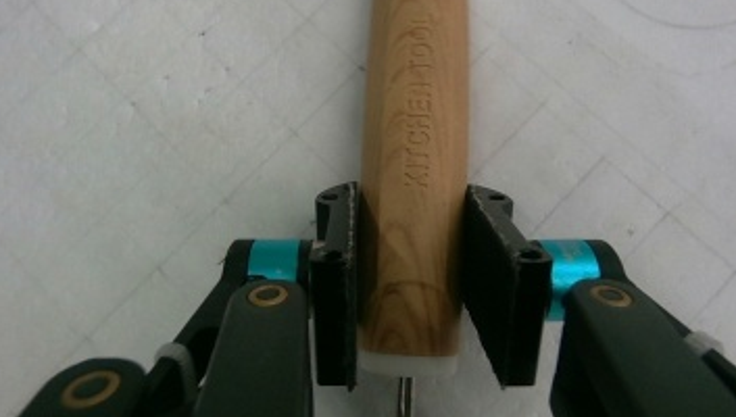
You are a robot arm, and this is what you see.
distance from camera to the thin metal stem at (401, 405) - 3.4 inches.
sensor-to-wooden handle at (418, 113) distance - 3.9 inches.
which nearer the spot at (48, 261) vs the spot at (434, 315) - The spot at (434, 315).
the thin metal stem at (401, 405) ↔ the spot at (101, 74) distance - 4.4 inches.
the spot at (272, 263) camera distance - 3.0 inches.
camera-to-spot at (340, 63) distance - 4.5 inches.
the spot at (340, 63) to the wooden handle at (418, 113) dist - 1.1 inches.
the spot at (609, 34) range from camera - 4.4 inches.
